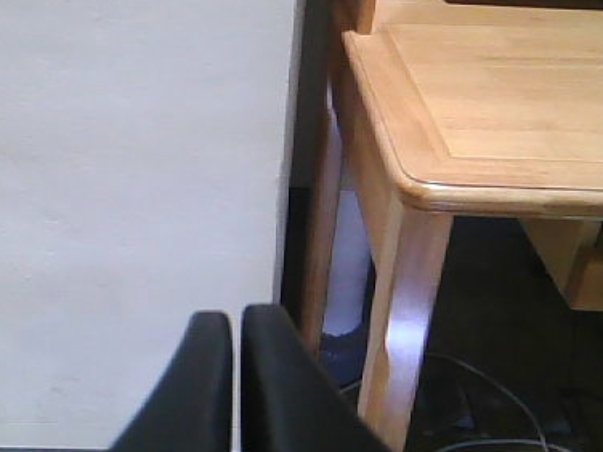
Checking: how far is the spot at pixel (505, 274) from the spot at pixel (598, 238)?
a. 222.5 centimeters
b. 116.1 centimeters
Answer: b. 116.1 centimeters
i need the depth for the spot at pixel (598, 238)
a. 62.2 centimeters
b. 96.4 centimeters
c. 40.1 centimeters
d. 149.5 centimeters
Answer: a. 62.2 centimeters
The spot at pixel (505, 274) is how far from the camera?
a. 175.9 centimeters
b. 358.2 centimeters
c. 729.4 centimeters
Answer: a. 175.9 centimeters
